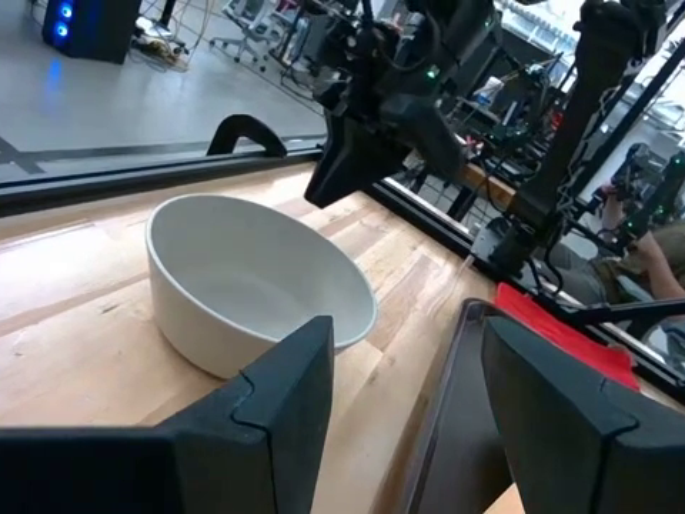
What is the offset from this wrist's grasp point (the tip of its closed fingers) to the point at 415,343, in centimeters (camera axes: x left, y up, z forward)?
(-5.8, -6.7, 35.6)

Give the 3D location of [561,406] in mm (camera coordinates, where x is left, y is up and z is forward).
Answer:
(-33, -23, 68)

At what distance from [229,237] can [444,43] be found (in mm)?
228

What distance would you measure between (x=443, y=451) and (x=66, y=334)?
269 millimetres

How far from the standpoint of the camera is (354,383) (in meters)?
0.37

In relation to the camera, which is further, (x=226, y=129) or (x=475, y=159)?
(x=475, y=159)

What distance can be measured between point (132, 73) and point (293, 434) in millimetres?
4142

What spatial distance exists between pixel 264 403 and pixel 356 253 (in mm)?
509

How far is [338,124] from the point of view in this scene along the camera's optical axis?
385 mm

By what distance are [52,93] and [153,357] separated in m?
3.04

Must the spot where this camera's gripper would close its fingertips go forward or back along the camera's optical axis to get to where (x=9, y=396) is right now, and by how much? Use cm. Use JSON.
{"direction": "forward", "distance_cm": 13.2}

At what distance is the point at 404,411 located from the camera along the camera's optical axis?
37.0 cm

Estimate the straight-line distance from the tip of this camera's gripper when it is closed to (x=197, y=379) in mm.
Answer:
230

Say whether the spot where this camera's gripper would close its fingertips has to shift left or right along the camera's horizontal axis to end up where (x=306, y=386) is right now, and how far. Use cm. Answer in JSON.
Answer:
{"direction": "left", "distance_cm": 2.3}

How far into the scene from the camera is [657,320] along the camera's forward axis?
670mm

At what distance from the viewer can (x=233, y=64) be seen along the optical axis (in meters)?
5.25

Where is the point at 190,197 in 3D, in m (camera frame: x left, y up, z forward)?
(0.112, 0.044, 0.352)

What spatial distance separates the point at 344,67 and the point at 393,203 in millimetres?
468

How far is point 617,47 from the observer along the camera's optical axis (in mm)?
508

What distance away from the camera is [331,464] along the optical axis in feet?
0.97

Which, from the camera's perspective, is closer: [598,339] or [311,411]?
[311,411]

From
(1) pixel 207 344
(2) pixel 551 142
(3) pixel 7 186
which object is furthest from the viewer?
(2) pixel 551 142

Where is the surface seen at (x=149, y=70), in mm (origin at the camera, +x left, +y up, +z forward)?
(1560, 1509, 3844)

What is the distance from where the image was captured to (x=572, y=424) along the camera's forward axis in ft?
0.21

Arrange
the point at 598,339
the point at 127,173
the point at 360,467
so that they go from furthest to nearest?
1. the point at 598,339
2. the point at 127,173
3. the point at 360,467

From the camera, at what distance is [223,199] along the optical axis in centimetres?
37.7
